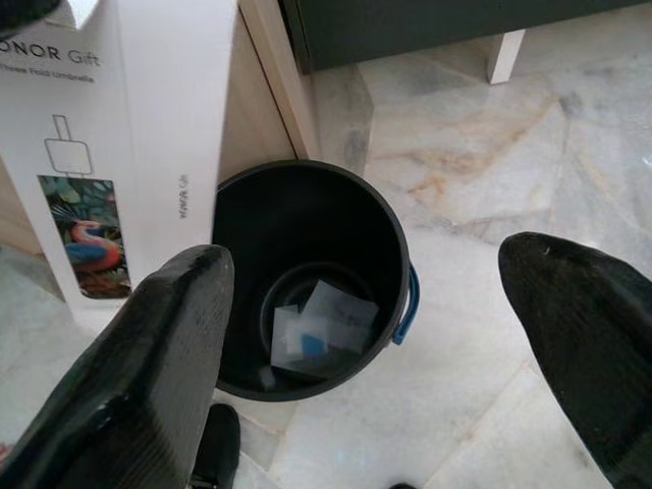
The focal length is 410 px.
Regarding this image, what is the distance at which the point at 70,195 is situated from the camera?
215 mm

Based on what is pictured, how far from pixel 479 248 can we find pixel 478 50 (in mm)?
446

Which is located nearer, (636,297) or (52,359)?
(636,297)

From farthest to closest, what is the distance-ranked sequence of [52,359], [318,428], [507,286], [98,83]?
[52,359] → [318,428] → [98,83] → [507,286]

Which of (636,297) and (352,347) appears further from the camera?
(352,347)

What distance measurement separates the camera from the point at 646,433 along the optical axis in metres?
0.06

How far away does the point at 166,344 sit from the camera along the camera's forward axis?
61 mm

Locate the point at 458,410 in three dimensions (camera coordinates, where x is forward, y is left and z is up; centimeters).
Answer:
(64.8, -21.4, -26.6)

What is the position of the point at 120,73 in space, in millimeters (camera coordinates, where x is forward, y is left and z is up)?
(181, 89, 74)

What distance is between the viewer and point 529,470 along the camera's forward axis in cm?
60.7

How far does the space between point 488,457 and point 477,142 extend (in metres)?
0.56

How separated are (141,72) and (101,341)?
160 millimetres

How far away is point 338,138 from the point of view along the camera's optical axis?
862mm

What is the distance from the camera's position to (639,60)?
820 mm

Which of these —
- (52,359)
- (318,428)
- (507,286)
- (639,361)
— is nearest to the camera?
(639,361)

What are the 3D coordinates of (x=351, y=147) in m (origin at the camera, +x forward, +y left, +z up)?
(0.852, -0.059, 0.195)

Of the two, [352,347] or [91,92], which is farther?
[352,347]

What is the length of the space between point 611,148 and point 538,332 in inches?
34.03

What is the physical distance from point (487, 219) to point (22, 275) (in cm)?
96.7

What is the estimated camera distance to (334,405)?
0.68 metres

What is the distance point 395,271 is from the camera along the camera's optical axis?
0.49 meters

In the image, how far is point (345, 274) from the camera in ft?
2.40

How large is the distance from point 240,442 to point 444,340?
0.38m
